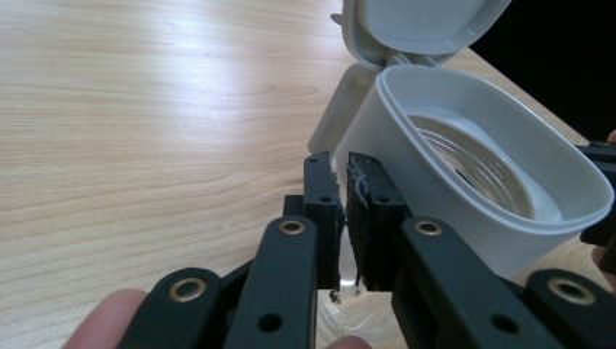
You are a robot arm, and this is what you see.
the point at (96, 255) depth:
13.9 cm
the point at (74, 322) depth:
12.1 cm
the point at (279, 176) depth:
20.5 cm
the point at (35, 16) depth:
23.7 cm
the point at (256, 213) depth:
18.1 cm
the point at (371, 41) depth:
12.1 cm
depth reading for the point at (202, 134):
20.9 cm
